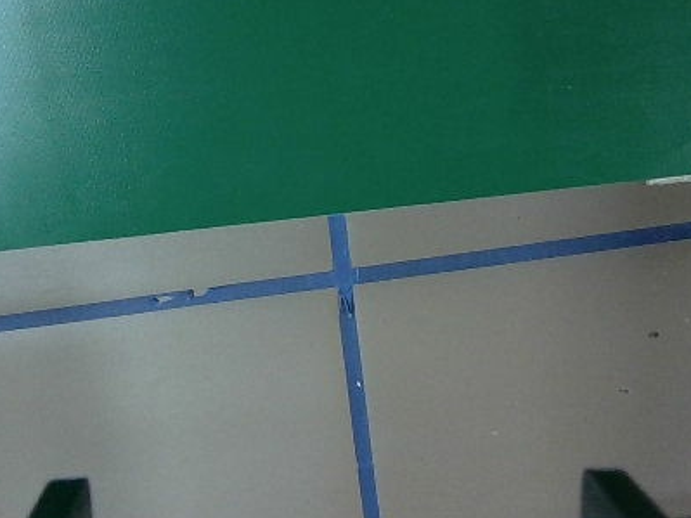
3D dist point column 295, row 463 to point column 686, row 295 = 25.2 centimeters.
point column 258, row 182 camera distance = 37.2 centimeters.
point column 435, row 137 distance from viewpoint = 37.1 centimeters.
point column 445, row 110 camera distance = 36.8 centimeters.
